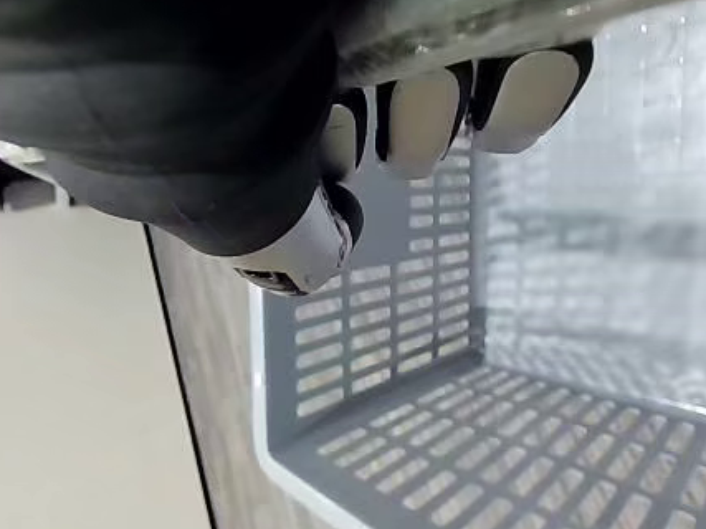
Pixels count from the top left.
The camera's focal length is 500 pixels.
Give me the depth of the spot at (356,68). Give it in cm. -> 7.3
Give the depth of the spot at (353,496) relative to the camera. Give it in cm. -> 23.7
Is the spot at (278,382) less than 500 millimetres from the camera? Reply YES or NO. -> YES
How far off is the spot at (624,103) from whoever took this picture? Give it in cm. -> 26.1
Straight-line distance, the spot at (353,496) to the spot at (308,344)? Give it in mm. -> 76
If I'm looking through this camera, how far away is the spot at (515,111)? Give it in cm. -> 9.2
